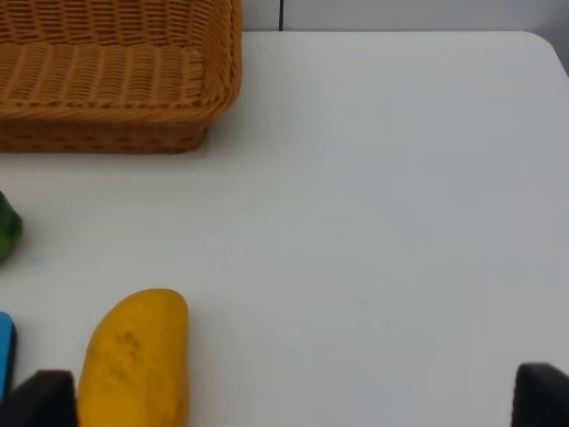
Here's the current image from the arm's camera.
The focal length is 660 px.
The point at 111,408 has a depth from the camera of 33.9cm.
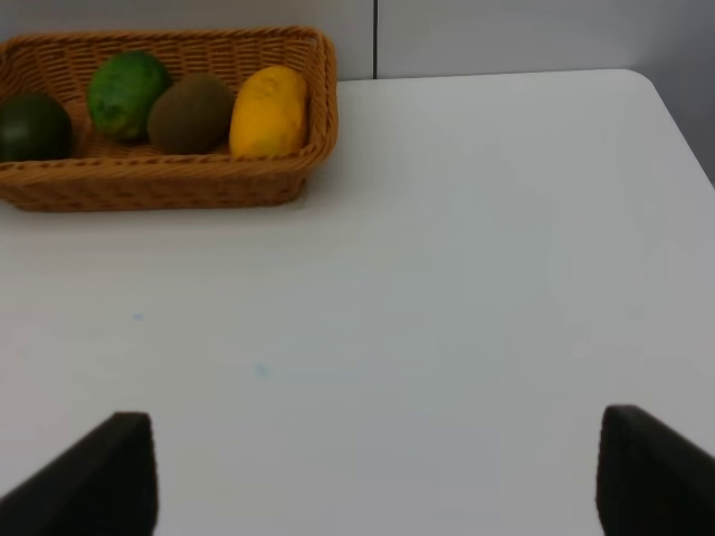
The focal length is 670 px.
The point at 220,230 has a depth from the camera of 51.9cm.
